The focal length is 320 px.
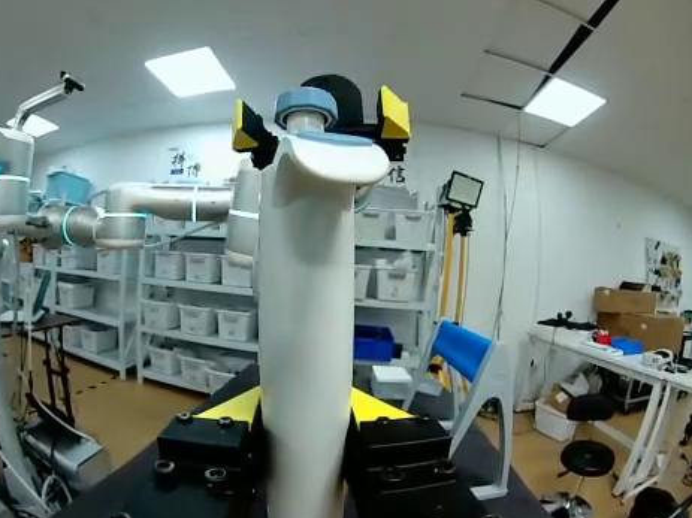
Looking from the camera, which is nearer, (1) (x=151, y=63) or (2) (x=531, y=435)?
(1) (x=151, y=63)

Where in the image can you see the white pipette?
(310, 269)

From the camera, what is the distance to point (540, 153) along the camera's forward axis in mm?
2806

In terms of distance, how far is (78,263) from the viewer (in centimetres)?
231.8

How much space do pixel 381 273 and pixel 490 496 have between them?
1808mm

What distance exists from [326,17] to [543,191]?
8.539 ft

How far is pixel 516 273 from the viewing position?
2717 mm

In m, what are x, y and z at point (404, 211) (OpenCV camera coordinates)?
(0.424, -0.346, 2.242)

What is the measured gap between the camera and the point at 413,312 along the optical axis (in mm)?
2684

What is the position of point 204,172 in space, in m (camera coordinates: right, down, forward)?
(-1.386, -0.885, 2.830)

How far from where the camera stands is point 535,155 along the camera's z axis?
2804 mm

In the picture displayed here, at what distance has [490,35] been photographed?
4.745ft

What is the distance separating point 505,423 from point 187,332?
2.402 m

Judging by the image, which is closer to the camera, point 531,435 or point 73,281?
point 531,435

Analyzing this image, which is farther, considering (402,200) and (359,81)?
(402,200)

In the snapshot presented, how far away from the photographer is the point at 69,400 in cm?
111.8

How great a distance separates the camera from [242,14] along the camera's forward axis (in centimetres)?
141.4

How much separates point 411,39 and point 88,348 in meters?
3.825
